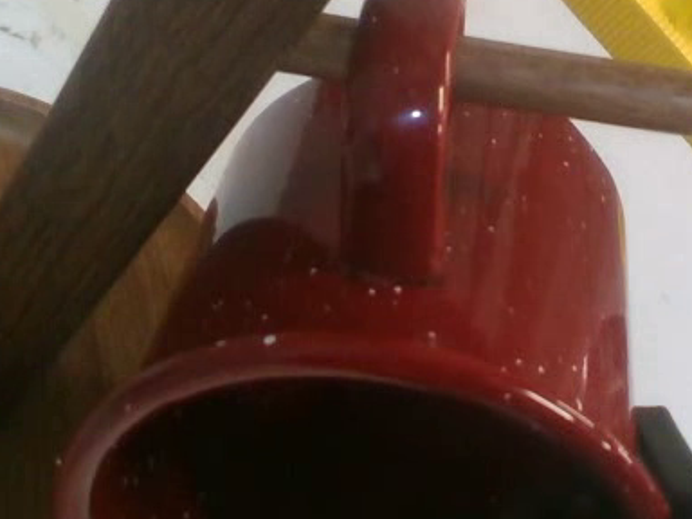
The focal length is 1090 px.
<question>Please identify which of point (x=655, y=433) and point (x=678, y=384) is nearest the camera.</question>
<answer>point (x=655, y=433)</answer>
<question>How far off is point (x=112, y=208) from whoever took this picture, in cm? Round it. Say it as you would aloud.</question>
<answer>eighteen centimetres</answer>
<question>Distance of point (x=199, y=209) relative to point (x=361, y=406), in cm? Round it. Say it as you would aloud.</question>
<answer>ten centimetres</answer>
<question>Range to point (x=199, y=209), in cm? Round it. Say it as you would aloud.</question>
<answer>twenty-nine centimetres</answer>
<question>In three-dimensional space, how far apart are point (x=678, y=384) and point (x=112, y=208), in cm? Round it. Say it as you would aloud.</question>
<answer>twenty-eight centimetres</answer>
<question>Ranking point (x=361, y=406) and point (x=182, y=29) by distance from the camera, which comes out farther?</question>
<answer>point (x=361, y=406)</answer>
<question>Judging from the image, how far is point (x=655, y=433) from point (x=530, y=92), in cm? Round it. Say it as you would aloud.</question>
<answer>five centimetres</answer>
